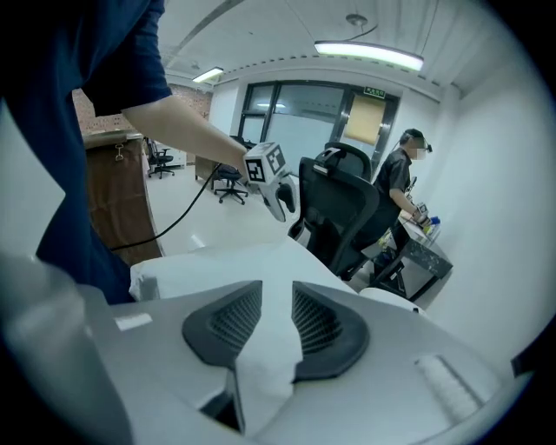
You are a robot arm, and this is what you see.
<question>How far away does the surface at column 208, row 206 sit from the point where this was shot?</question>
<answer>1.96 meters</answer>
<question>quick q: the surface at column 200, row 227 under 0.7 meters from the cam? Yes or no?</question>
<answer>no</answer>
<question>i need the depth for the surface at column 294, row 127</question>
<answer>2.47 meters</answer>
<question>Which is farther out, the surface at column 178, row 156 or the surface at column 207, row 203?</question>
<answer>the surface at column 178, row 156</answer>
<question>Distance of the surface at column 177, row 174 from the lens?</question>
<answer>2.82 meters</answer>
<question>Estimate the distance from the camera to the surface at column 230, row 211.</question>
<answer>1.98 meters</answer>
